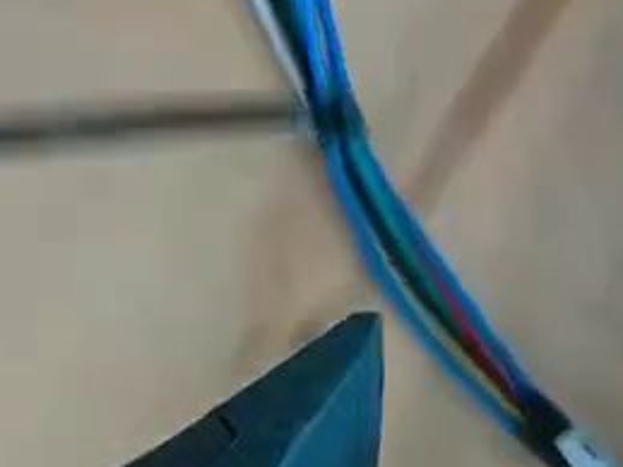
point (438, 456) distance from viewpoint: 145 mm
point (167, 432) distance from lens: 140 mm
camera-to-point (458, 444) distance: 145 mm
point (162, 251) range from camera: 143 mm
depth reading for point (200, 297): 143 mm
